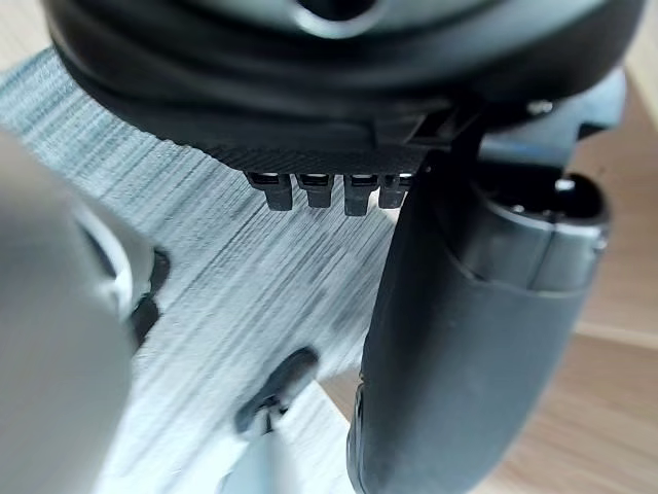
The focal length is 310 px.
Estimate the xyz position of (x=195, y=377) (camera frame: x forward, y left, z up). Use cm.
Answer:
(52.1, 25.0, -19.6)

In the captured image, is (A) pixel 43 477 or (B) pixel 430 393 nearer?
(B) pixel 430 393

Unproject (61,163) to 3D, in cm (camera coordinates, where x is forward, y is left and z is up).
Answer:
(45.5, 42.1, 14.6)

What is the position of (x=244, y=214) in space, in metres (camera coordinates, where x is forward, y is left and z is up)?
(0.548, 0.176, 0.084)

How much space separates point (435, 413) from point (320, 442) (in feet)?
2.105

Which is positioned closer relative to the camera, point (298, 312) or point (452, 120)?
point (452, 120)

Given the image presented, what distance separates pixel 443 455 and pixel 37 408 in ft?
0.464

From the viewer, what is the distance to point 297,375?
567 millimetres

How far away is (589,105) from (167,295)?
0.570m

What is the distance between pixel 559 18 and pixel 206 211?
1.827ft

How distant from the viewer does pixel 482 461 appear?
0.060 m

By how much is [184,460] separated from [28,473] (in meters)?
0.507

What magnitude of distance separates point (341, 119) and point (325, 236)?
55.4 cm

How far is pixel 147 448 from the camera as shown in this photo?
0.496m

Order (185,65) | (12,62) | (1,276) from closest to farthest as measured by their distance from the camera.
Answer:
(185,65), (1,276), (12,62)

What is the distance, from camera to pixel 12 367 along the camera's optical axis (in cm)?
10.0

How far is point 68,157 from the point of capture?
1.504 feet

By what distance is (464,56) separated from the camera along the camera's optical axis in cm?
4.0

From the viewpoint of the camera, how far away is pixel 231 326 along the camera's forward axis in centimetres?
54.3

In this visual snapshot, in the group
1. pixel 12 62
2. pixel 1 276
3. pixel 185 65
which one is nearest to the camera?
pixel 185 65

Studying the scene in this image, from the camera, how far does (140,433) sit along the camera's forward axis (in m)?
0.492

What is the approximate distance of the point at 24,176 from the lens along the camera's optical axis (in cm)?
11.6

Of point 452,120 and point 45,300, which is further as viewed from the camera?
point 45,300
